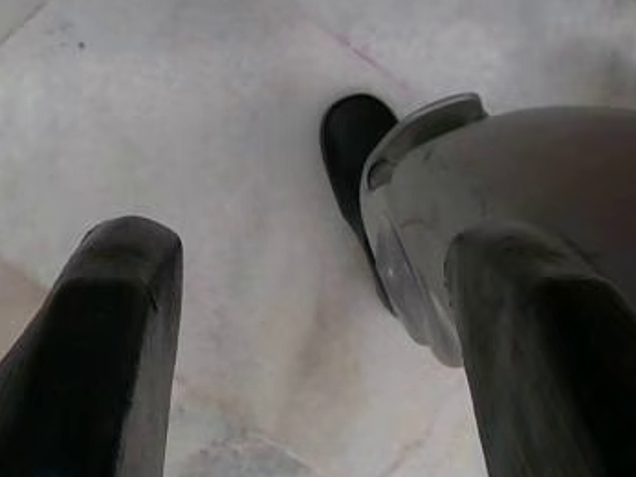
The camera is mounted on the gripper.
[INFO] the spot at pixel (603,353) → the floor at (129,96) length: 58.7 cm.
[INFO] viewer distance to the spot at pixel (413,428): 67.2 cm.
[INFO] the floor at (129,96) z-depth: 61.1 cm.
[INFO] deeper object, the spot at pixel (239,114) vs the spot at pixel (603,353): The spot at pixel (239,114).
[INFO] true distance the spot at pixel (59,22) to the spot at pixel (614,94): 46.2 cm.
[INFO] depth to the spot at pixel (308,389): 66.4 cm.
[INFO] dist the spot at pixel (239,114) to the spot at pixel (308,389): 24.7 cm.
